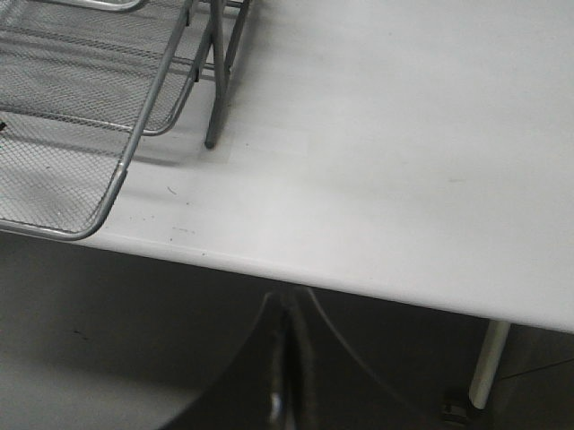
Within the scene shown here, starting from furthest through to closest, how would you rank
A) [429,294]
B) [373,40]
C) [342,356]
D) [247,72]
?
[373,40]
[247,72]
[429,294]
[342,356]

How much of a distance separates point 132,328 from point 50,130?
2.580 ft

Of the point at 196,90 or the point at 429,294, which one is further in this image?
the point at 196,90

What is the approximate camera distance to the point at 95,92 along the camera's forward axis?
45.4cm

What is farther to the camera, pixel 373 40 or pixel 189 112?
pixel 373 40

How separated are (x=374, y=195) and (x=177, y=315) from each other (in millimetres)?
841

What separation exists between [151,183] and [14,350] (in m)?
0.933

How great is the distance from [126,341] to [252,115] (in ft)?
2.777

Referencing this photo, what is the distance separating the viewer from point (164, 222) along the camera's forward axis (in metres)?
0.396

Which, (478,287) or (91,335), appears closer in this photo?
(478,287)

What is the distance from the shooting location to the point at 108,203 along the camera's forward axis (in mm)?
288

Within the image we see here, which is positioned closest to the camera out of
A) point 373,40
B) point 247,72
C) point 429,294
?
point 429,294

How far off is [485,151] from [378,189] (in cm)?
12.3

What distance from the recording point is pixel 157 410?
102.6 cm

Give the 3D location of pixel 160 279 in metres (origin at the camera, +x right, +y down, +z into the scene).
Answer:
(-0.301, 0.184, 1.082)

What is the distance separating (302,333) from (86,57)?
476mm

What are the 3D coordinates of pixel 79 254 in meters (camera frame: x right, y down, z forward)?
(-0.502, 0.123, 1.091)

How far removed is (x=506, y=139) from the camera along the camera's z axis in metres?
0.459

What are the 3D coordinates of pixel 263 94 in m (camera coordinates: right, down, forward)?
(-0.022, -0.118, 0.472)

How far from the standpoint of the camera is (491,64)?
1.667ft

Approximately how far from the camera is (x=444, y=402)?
1.004 meters

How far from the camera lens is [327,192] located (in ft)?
1.376

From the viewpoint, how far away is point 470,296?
377mm
